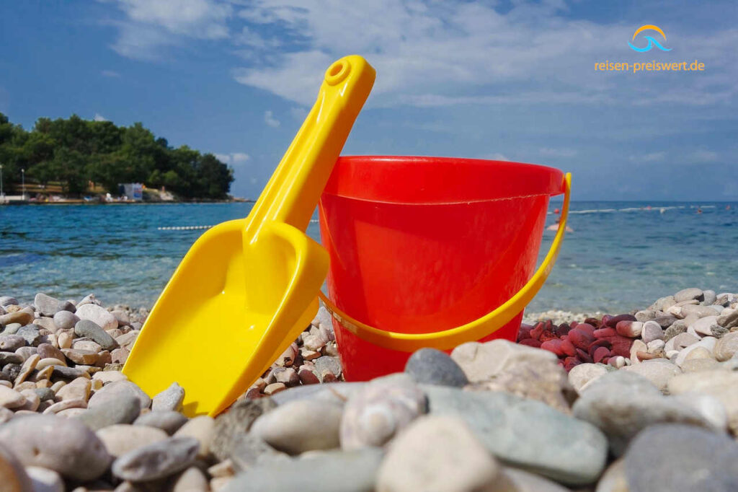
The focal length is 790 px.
the bucket rim camera distance (mm) ... 503
true distance the yellow bucket handle at x=473, y=326 to the gray pebble at x=156, y=459 (mm) ... 242
nearest to cam (the gray pebble at x=156, y=459|the red plastic bucket) ... gray pebble
farther from lens, the spot at pixel x=357, y=311 or the large smooth stone at x=526, y=432 ... spot at pixel x=357, y=311
distance from camera to the yellow bucket handle at x=473, y=326 (mm) ... 527
